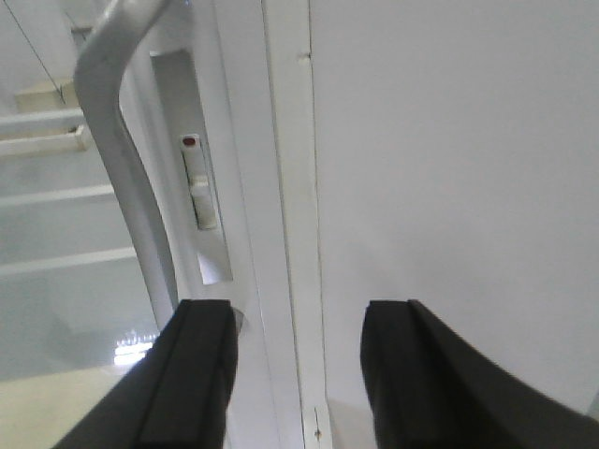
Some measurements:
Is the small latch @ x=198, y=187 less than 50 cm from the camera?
Yep.

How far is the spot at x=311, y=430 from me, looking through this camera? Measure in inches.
About 22 in.

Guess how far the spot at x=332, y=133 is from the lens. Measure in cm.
About 35 cm.

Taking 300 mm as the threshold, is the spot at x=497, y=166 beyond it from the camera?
Yep.

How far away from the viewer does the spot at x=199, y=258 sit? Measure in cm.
About 38 cm.

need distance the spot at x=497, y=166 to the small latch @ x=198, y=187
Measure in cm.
About 25 cm.

